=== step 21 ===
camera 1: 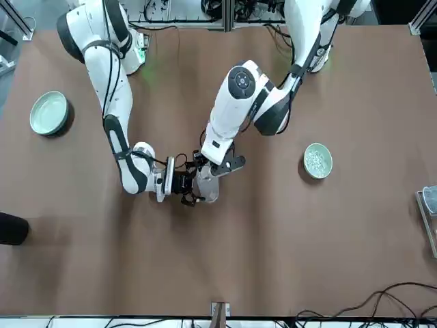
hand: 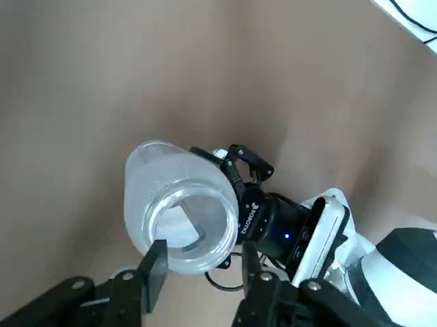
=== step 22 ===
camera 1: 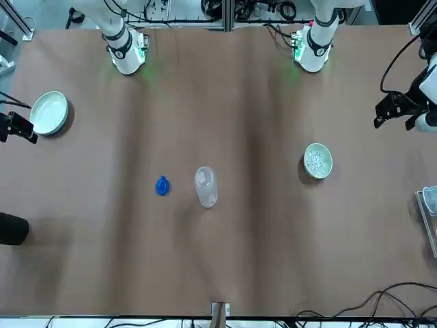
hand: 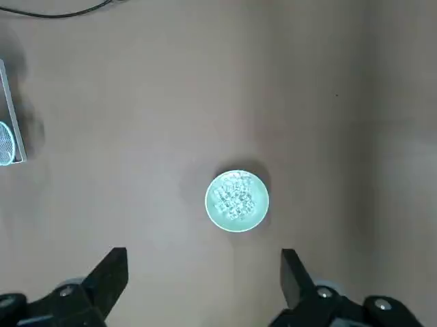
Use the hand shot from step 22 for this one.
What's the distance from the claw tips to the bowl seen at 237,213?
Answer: About 44.8 centimeters.
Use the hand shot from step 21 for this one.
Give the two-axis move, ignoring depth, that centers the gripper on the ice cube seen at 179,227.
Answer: 2.0 centimeters left and 0.5 centimeters up should do it.
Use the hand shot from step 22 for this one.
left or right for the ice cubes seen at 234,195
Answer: Pretty sure it's right.
